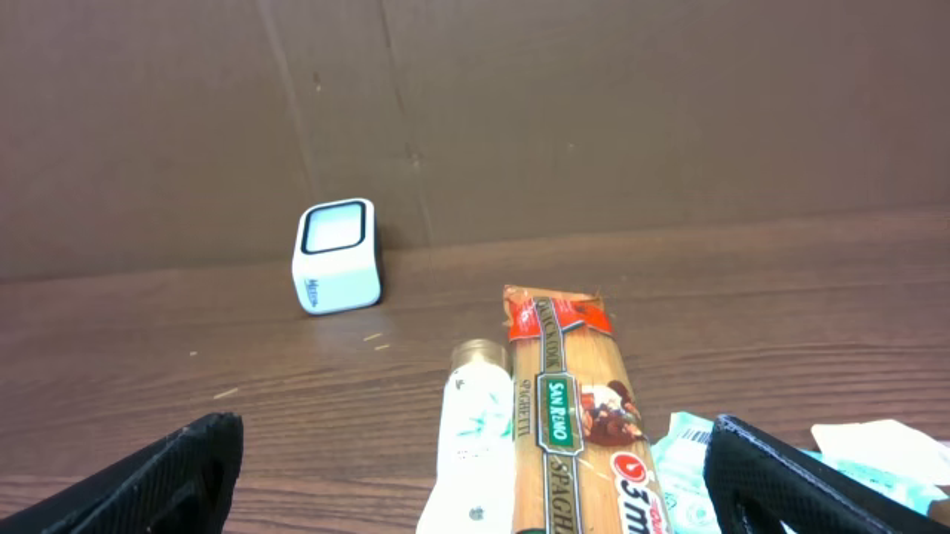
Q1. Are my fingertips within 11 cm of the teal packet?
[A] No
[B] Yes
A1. [A]

